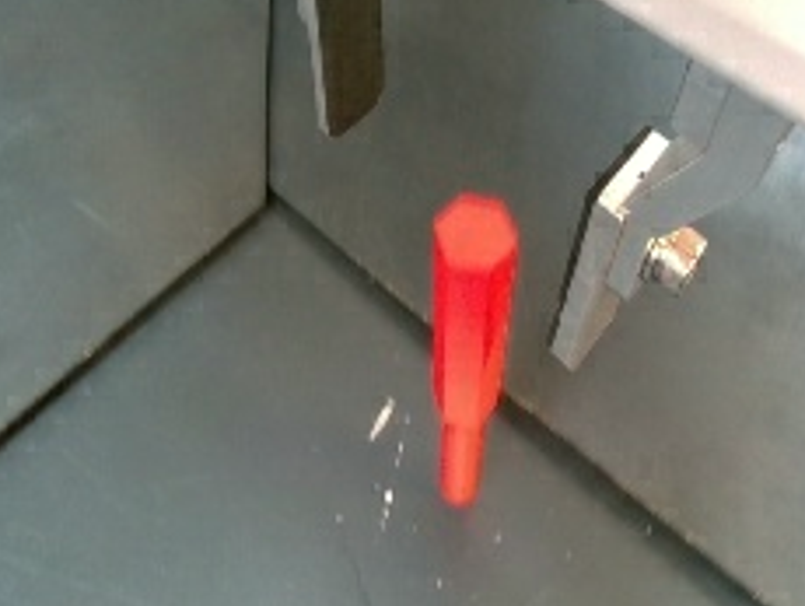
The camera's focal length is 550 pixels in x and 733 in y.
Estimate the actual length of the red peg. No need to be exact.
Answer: 4 in
